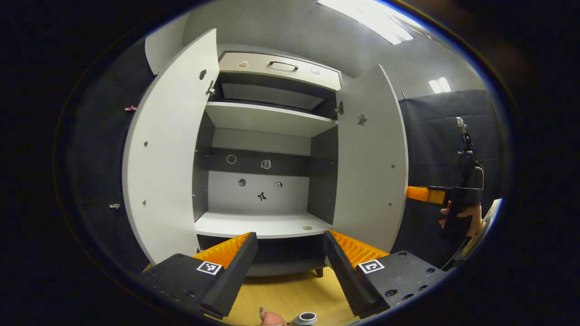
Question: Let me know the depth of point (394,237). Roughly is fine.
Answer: 23 cm

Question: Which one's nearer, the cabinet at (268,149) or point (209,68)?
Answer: point (209,68)

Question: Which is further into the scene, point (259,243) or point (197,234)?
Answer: point (259,243)

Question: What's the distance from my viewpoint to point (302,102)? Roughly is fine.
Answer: 66 cm

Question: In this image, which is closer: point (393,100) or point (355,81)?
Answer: point (393,100)

